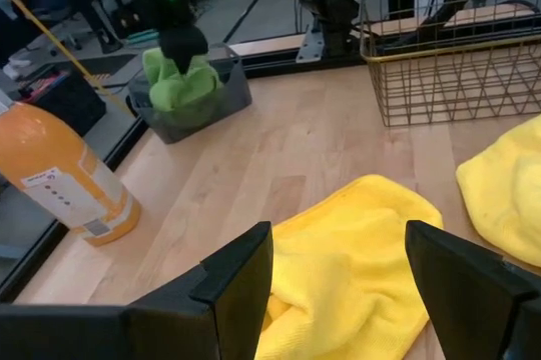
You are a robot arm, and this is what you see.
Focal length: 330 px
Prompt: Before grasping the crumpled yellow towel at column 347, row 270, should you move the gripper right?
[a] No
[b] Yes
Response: b

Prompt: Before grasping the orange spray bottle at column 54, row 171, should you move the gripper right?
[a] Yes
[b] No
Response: b

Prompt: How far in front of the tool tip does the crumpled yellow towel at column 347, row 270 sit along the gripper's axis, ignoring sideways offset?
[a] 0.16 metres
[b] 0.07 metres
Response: a

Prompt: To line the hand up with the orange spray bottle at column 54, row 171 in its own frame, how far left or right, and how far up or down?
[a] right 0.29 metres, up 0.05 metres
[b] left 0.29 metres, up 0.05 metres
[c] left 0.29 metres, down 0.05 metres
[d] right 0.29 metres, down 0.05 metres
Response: c

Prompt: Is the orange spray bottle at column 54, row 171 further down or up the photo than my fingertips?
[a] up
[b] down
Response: a

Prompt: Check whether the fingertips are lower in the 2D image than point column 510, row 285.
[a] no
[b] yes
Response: a

